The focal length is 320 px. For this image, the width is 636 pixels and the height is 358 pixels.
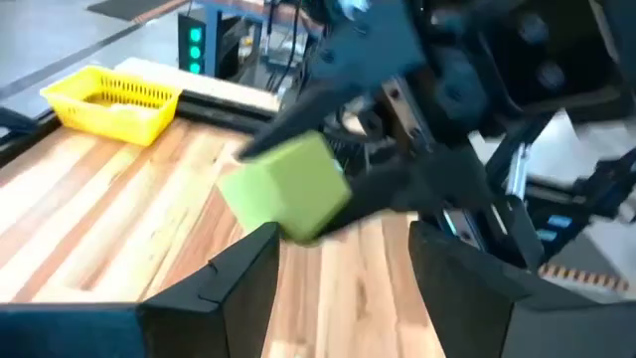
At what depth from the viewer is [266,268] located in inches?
3.36

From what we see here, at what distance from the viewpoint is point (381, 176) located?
0.431 ft

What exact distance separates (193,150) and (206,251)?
0.195 meters

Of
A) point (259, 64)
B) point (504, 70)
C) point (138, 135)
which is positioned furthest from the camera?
point (259, 64)

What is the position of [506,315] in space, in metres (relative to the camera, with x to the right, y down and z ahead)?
(0.035, 0.025, 0.061)

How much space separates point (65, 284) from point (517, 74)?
0.392m

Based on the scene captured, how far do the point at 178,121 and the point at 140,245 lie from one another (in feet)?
0.868

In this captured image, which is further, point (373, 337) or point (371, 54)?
point (373, 337)

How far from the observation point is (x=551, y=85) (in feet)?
0.399

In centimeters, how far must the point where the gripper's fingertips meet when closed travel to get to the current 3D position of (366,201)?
2.6

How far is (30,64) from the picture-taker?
83.59 inches

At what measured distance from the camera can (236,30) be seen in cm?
205.9

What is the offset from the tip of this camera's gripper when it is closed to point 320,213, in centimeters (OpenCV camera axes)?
(-1.0, -0.7, 1.0)

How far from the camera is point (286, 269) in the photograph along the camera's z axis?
0.379 meters

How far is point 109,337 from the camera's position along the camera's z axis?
1.41 inches

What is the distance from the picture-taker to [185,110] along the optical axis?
557 mm

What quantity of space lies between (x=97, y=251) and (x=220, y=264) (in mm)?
342

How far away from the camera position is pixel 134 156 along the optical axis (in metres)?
0.460

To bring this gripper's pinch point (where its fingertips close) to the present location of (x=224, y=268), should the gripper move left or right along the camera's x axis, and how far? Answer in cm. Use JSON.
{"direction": "left", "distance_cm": 3.2}

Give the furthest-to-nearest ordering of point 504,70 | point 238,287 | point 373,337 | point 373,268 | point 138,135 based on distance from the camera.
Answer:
point 138,135 > point 373,268 > point 373,337 > point 504,70 > point 238,287

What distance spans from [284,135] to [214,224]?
30.5cm

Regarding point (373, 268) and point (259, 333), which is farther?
point (373, 268)

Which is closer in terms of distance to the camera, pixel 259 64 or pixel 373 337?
pixel 373 337

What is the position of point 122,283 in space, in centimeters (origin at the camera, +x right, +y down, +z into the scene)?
(-19.7, 10.1, 31.8)

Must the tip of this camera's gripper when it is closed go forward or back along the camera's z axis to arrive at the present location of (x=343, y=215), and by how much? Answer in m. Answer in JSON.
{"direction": "forward", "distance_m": 0.022}

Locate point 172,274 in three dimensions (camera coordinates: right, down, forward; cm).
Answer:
(-15.6, 9.8, 33.8)

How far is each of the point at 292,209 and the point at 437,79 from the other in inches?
3.11
